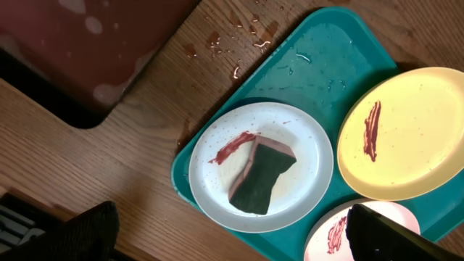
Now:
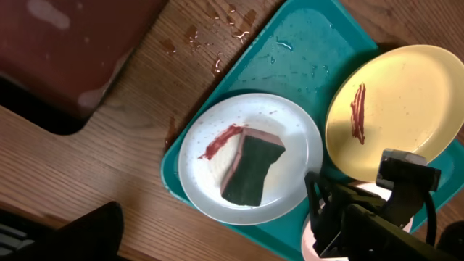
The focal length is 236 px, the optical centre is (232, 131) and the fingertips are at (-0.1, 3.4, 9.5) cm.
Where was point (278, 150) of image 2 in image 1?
[289, 160]
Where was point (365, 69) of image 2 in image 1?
[382, 87]
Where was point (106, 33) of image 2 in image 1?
[131, 33]
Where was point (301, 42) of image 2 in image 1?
[320, 56]
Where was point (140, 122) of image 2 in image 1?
[155, 122]
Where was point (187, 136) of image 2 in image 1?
[200, 139]
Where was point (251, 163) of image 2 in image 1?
[261, 171]
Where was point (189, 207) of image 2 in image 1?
[195, 210]
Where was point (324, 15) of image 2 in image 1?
[345, 31]
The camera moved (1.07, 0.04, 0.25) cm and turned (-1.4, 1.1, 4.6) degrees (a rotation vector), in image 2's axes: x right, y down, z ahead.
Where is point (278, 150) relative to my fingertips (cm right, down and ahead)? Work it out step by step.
Match in image 1: (289, 160)
Lens distortion: small
Without the rotation = (289, 160) rotated by (1.4, -1.1, -4.6) degrees = (286, 150)
Disparity in x = 286 - 278 = 8 px, too small to triangulate
Depth ≈ 28.8 cm
Right of the camera = (x - centre x) * depth / focal length = (278 - 232) * 28.8 / 236 = 5.6 cm
Down from the camera = (y - centre y) * depth / focal length = (150 - 131) * 28.8 / 236 = 2.3 cm
Offset = (right, down, depth) - fingertips = (5.6, 2.3, 28.8) - (-0.1, 3.4, 9.5) = (5.7, -1.1, 19.3) cm
Between the fingers? no
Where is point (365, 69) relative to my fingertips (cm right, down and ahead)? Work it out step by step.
Match in image 1: (382, 87)
Lens distortion: small
Without the rotation = (382, 87) rotated by (1.4, -1.1, -4.6) degrees = (372, 70)
Disparity in x = 372 - 365 = 7 px, too small to triangulate
Depth ≈ 27.8 cm
Right of the camera = (x - centre x) * depth / focal length = (365 - 232) * 27.8 / 236 = 15.7 cm
Down from the camera = (y - centre y) * depth / focal length = (69 - 131) * 27.8 / 236 = -7.3 cm
Offset = (right, down, depth) - fingertips = (15.7, -7.3, 27.8) - (-0.1, 3.4, 9.5) = (15.8, -10.7, 18.3) cm
Between the fingers? no
